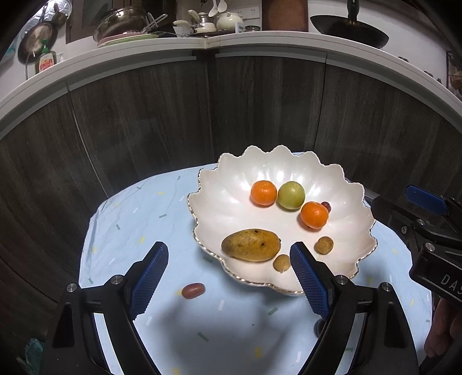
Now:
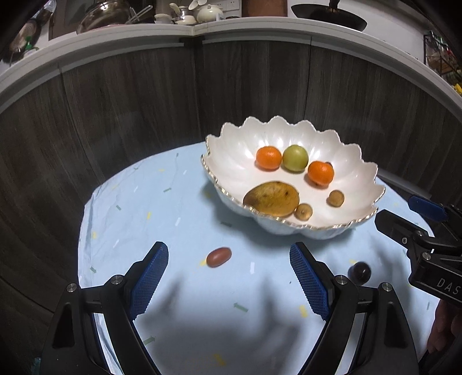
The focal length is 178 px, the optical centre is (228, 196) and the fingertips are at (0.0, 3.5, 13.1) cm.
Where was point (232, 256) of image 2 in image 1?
[205, 292]
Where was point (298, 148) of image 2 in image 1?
[295, 186]
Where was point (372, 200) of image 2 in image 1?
[359, 256]
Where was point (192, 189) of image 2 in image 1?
[184, 218]
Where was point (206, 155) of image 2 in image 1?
[196, 191]
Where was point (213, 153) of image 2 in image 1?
[204, 187]
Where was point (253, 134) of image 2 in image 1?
[253, 165]
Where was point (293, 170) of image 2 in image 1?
[287, 208]
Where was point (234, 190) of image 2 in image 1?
[219, 227]
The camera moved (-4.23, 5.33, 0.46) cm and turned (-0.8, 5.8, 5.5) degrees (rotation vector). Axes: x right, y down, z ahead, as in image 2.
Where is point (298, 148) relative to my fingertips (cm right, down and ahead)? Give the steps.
Match in image 1: (295, 186)
Lens distortion: too large to triangulate
Estimated depth ≈ 28.1 cm
Right of the camera ≈ 12.1 cm
Down from the camera ≈ -8.3 cm
Offset = (right, down, depth) − fingertips = (12.1, -8.3, 28.1) − (0.0, 3.5, 13.1) = (12.1, -11.8, 15.0) cm
Between the fingers? no
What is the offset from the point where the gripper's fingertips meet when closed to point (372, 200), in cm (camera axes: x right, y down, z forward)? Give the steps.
Match in image 1: (359, 256)
Lens distortion: too large to triangulate
Estimated depth ≈ 18.0 cm
Right of the camera ≈ 19.3 cm
Down from the camera ≈ 0.6 cm
Offset = (right, down, depth) − fingertips = (19.3, 0.6, 18.0) − (0.0, 3.5, 13.1) = (19.3, -2.9, 4.9) cm
Between the fingers? no
